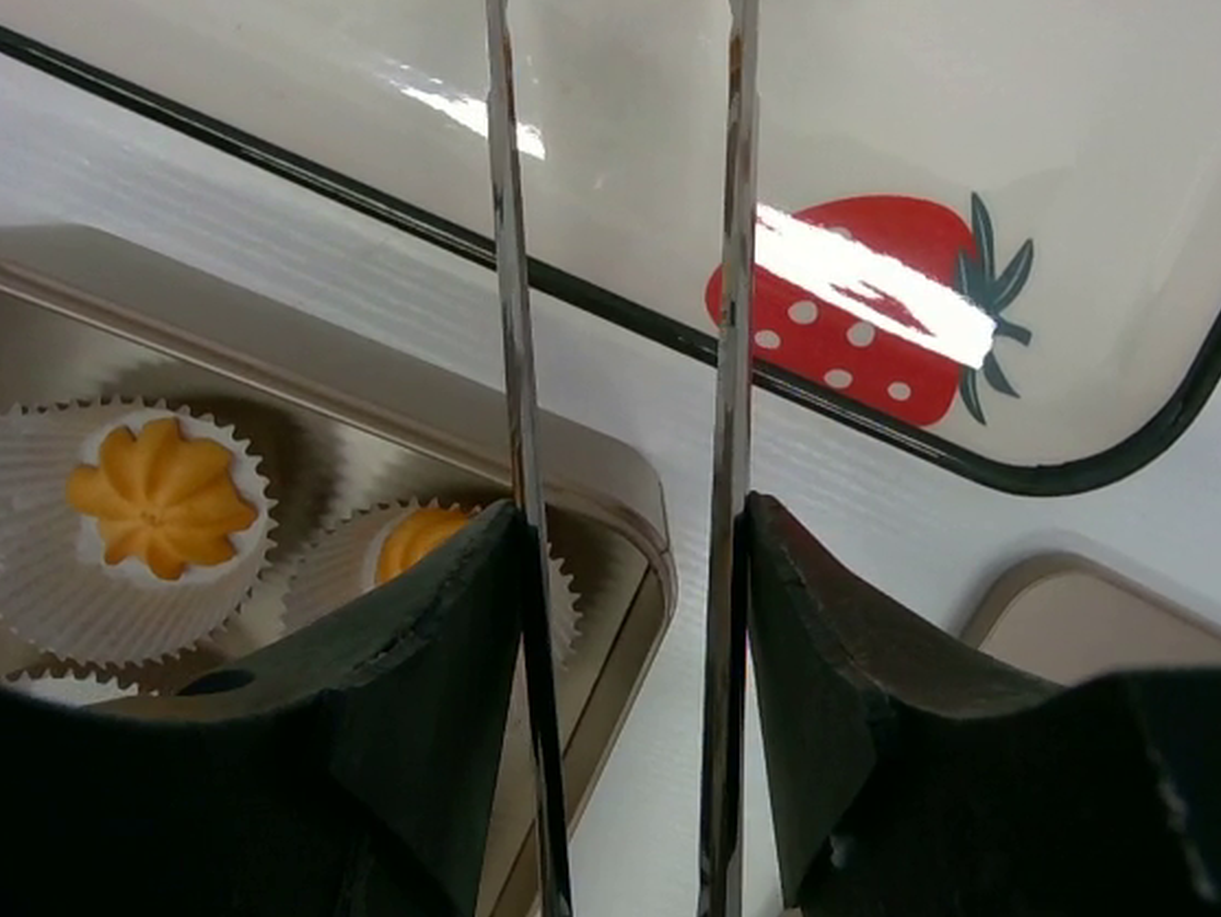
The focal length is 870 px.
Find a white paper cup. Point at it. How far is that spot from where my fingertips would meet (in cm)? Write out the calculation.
Where the fingertips would meet: at (634, 516), depth: about 14.9 cm
White paper cup: at (31, 550), depth: about 21.4 cm
Ahead = object depth - fingertip depth = 21.4 - 14.9 = 6.5 cm
Right of the fingertips: about -15.4 cm
Down from the fingertips: about 1.7 cm
Distance = sqrt(ahead^2 + right^2 + down^2) = sqrt(6.5^2 + (-15.4)^2 + 1.7^2) = 16.8 cm
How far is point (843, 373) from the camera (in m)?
0.22
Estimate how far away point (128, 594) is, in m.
0.23
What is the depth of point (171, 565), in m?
0.22
